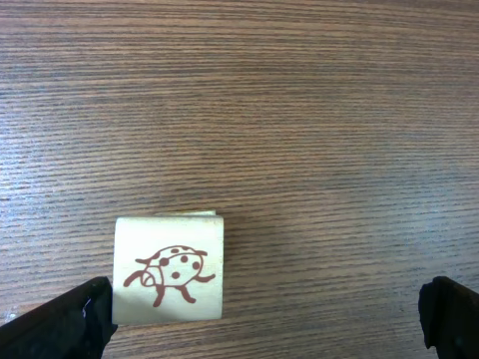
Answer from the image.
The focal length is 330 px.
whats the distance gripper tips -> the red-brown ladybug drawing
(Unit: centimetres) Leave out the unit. 2.9
